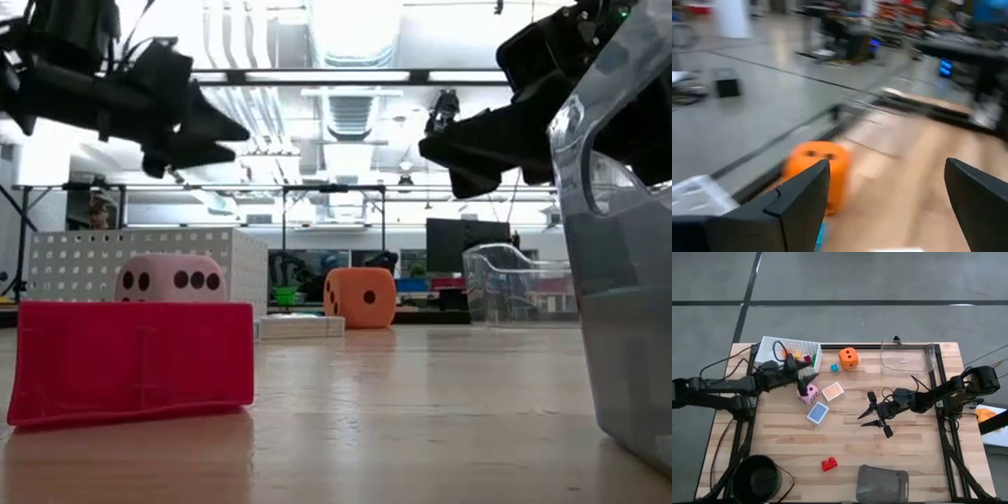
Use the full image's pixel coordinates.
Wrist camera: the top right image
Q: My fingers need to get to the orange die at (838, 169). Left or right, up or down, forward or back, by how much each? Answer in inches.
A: 2.1 in to the left, then 4.1 in down, then 6.9 in forward
